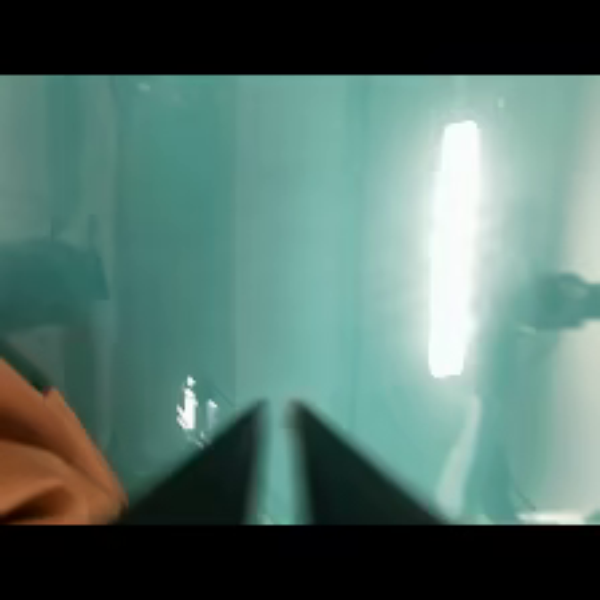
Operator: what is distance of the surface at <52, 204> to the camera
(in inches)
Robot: Roughly 10 in.
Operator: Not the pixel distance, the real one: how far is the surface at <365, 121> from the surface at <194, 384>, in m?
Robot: Roughly 0.15 m.
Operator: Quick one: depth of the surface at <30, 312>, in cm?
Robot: Roughly 26 cm.
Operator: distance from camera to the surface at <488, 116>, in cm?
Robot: Roughly 33 cm.
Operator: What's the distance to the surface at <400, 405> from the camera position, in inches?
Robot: Roughly 14 in.
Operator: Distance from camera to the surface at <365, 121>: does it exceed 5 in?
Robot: Yes.
